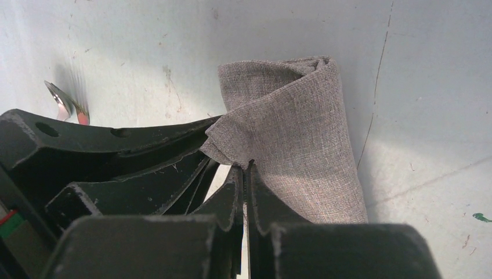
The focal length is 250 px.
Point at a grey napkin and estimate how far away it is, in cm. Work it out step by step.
Location: (281, 128)
Endpoints: (201, 148), (348, 139)
Size in the image = √((348 − 201)² + (148 − 139)²) = 147 px
Actual size ≈ 8.2 cm
Distance = focal length × actual size / size in the image = 250 × 8.2 / 147 = 13.9 cm
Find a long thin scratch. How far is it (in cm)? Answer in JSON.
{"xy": [373, 113], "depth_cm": 14.5}
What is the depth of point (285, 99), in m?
0.131
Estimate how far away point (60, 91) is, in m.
0.304
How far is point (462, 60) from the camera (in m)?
0.117
